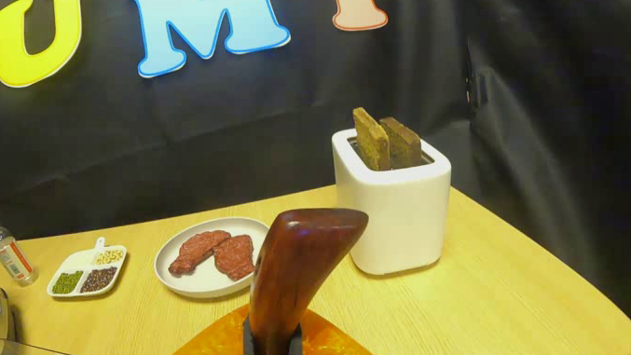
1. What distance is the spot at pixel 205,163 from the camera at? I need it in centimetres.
67.9 centimetres
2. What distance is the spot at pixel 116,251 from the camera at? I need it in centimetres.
47.1 centimetres
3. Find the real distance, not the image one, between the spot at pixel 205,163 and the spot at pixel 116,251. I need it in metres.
0.315 metres
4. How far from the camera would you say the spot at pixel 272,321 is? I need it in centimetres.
9.2 centimetres
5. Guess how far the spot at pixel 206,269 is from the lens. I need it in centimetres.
41.9 centimetres
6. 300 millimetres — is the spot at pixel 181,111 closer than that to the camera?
nope
